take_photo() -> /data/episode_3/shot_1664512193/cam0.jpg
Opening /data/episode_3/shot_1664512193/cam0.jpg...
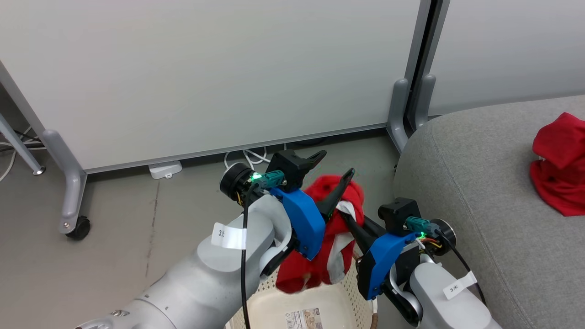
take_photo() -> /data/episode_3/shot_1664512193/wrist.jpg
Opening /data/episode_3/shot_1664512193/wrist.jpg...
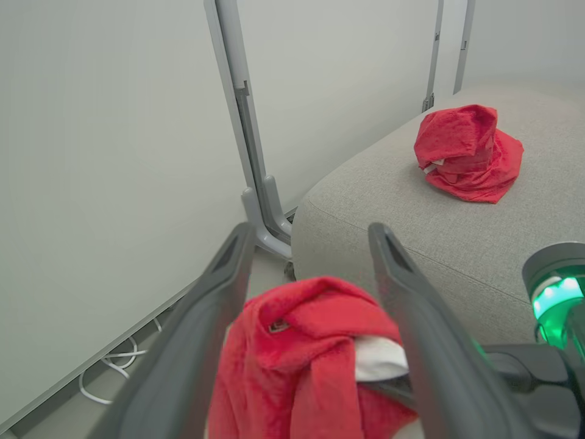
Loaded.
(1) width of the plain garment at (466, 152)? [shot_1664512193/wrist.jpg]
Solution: It measures about 0.174 meters.
